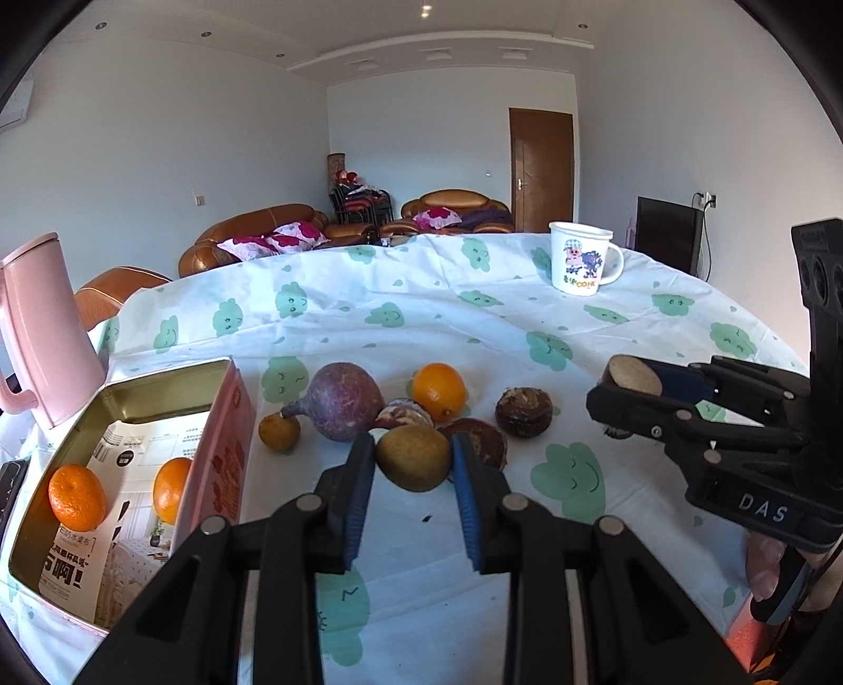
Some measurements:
Question: Working left-to-right across the frame, which of the large purple fruit at 343,400 and the printed white mug at 580,248 gets handled last, the printed white mug at 580,248 or the large purple fruit at 343,400?
Answer: the printed white mug

Question: Suppose we store range-from-camera for the small brown fruit at 414,455 and the large purple fruit at 343,400. Which gets the minimum of the two ranges, the large purple fruit at 343,400 or the small brown fruit at 414,455?
Answer: the small brown fruit

Question: Moving the center of a region of interest from the small brown fruit at 414,455 over to the printed white mug at 580,248, is the horizontal move to the right or left?
Answer: right

Question: If the lens is focused on the small brown fruit at 414,455, should I tell the photographer to turn the focus farther or nearer to sharpen the printed white mug at 580,248?
Answer: farther

